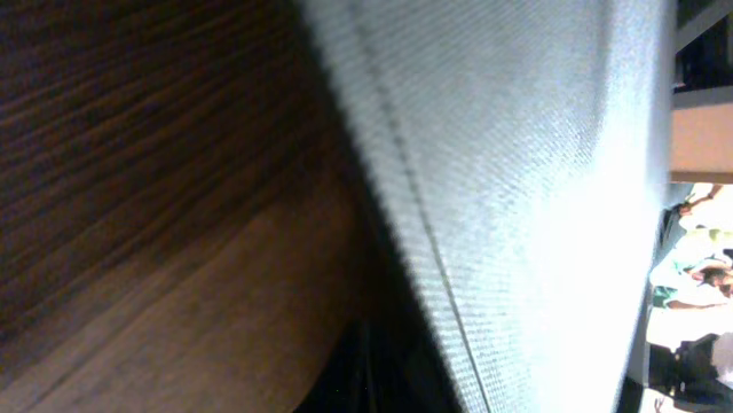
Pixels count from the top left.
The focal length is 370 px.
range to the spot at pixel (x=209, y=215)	104 millimeters.
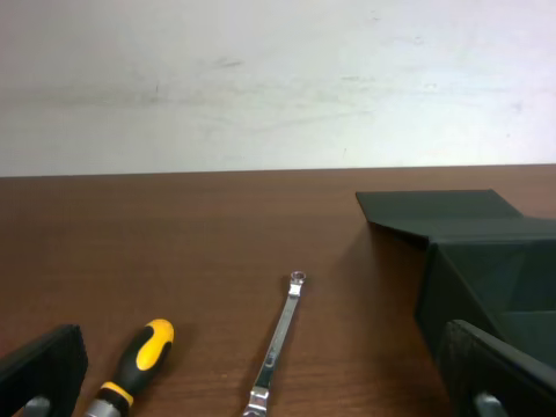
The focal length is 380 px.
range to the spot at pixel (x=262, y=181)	595 millimeters.
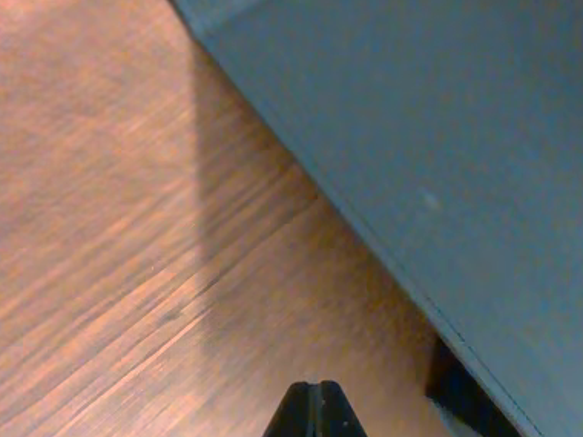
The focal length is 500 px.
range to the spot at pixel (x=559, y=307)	135 millimeters.
